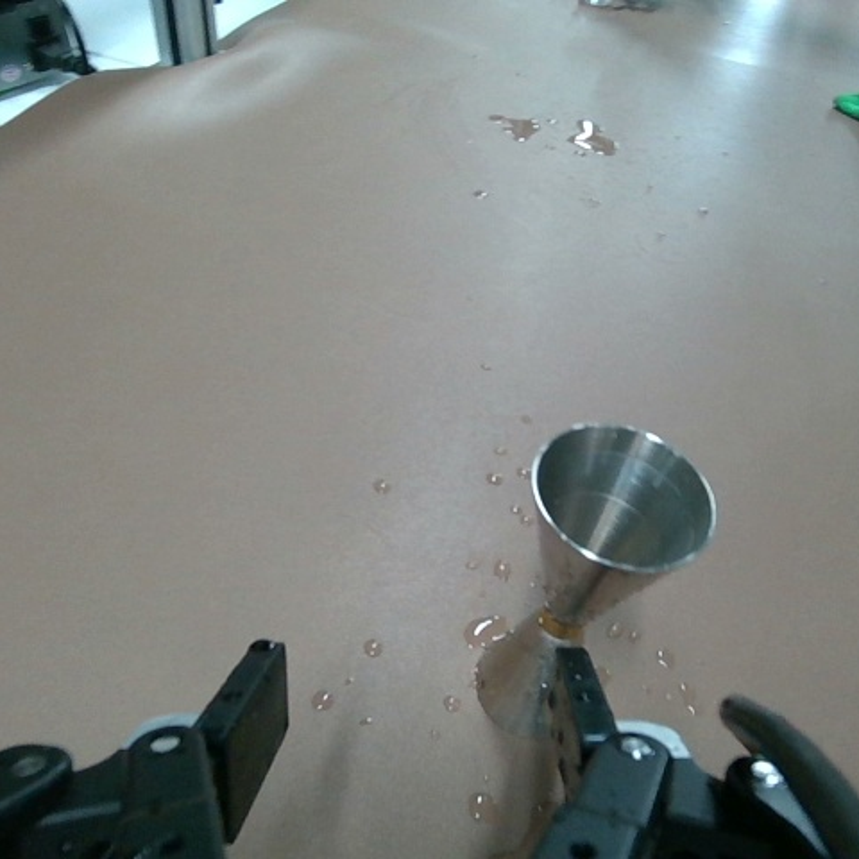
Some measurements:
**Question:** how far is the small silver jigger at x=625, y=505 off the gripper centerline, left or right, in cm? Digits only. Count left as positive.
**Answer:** -5.6

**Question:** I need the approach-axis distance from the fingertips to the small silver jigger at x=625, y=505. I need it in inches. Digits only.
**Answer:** 1.4

